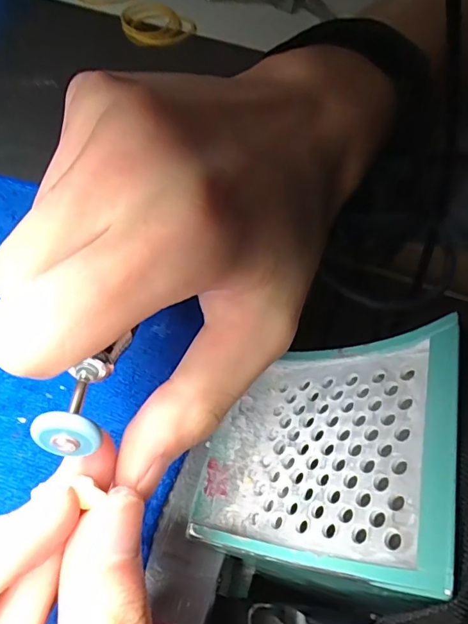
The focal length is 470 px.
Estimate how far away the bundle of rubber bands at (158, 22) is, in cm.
32.5
